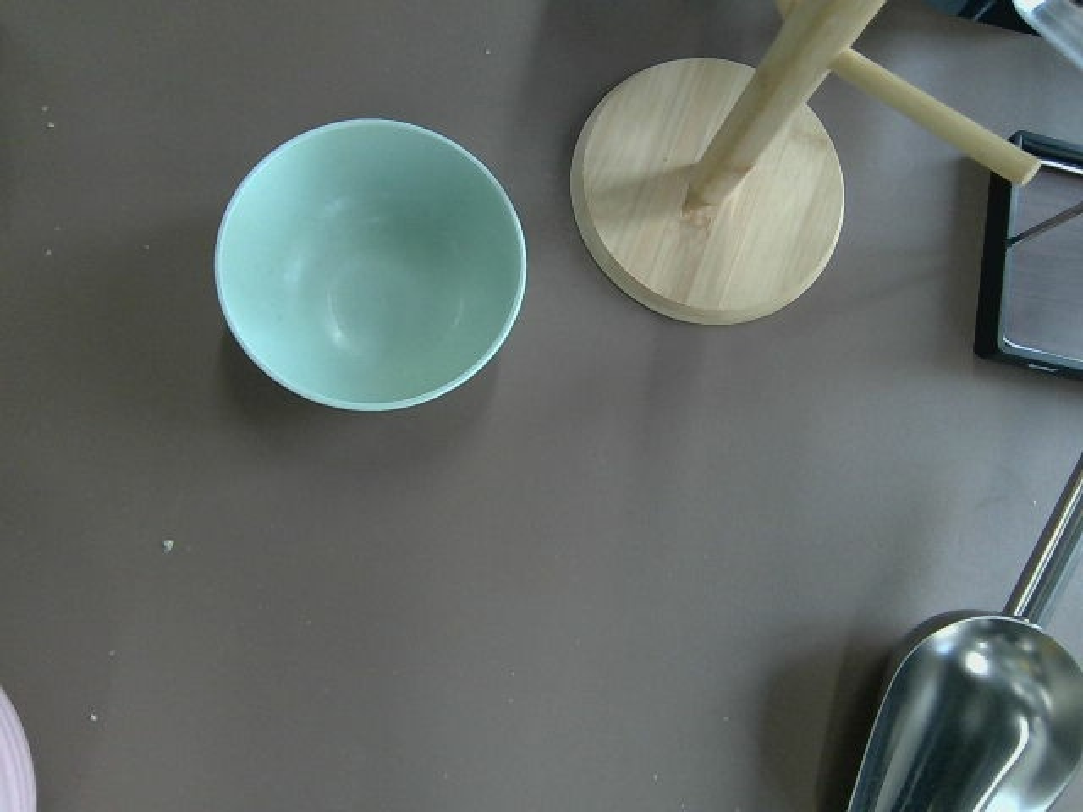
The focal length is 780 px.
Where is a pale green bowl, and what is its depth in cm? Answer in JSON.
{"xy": [369, 254], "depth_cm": 39.2}
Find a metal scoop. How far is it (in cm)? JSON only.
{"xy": [978, 718], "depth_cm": 37.1}
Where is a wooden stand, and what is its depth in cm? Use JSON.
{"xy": [708, 176], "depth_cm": 39.3}
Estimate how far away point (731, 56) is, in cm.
44.7
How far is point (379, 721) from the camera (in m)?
0.364
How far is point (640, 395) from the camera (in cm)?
40.6
